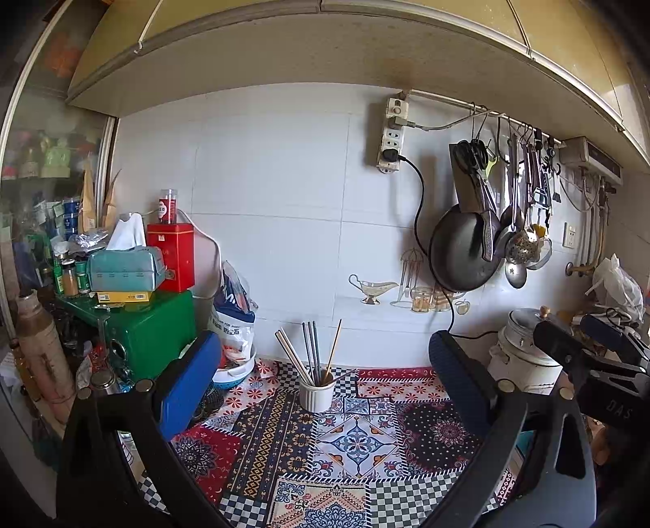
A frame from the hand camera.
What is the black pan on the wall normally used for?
Frying food
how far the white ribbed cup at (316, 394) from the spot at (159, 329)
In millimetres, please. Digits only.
414
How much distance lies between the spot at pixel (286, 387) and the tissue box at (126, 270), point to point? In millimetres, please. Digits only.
533
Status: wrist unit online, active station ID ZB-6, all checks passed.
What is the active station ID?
The active station ID is ZB-6.
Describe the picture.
A kitchen counter with a patchwork-patterned covering holds a white cup of chopsticks, with utensils and a pan hanging on the tiled wall behind and black gripper parts in the foreground.
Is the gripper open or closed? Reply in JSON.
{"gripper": "open"}
